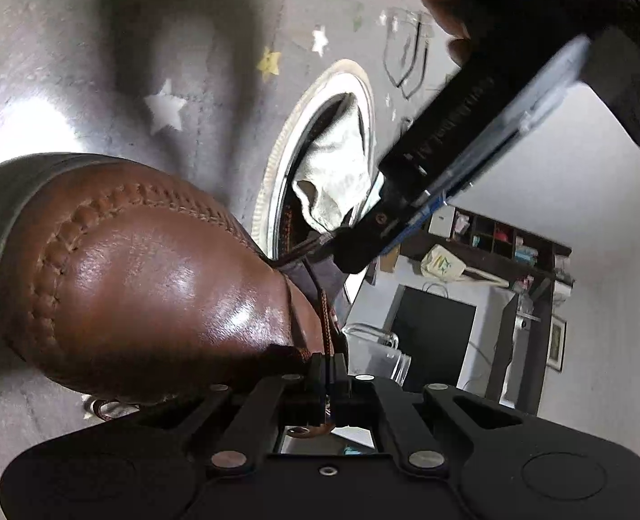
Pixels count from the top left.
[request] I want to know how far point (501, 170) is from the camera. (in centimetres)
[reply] The range from the camera to point (501, 170) is 204.8 centimetres.
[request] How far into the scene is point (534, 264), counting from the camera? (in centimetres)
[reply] Point (534, 264) appears at a camera distance of 230.6 centimetres.
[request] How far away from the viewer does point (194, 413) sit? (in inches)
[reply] Measured from the camera, point (194, 413) is 2.8 inches away.
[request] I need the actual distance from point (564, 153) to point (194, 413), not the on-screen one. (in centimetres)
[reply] The direct distance between point (564, 153) and point (194, 413) works out to 238.0 centimetres.
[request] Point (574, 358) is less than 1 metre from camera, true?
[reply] No
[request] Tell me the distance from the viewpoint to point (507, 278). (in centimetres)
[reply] Point (507, 278) appears at a camera distance of 236.6 centimetres.
